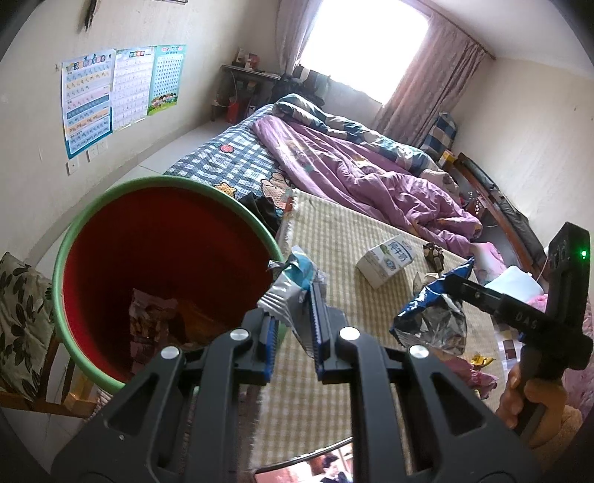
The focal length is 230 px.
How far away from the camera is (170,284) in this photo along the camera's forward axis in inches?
11.93

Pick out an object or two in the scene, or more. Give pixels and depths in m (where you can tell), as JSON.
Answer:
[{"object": "cushioned chair", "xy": [22, 316]}, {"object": "brown wrapper", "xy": [149, 320], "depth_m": 0.251}, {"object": "bag", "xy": [431, 316], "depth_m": 0.162}]

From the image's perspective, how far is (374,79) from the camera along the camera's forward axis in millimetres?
2201

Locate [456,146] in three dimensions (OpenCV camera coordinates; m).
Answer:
(2.039, -1.098, 2.228)

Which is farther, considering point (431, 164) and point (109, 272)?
point (431, 164)

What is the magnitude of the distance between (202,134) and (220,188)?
1688mm

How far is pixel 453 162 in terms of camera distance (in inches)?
81.34

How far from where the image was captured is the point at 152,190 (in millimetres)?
229

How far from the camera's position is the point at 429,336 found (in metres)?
0.154

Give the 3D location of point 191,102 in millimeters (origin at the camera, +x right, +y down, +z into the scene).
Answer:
(-1051, -1320, 1856)

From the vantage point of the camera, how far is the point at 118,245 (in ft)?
0.727

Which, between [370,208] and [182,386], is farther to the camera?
[370,208]

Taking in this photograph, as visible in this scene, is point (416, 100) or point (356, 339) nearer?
point (356, 339)

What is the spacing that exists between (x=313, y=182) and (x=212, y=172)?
492mm

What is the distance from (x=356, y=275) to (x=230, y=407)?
0.993 ft

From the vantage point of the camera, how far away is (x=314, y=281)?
0.383 ft

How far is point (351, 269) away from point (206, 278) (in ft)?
0.712

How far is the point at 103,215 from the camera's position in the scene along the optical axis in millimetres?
186
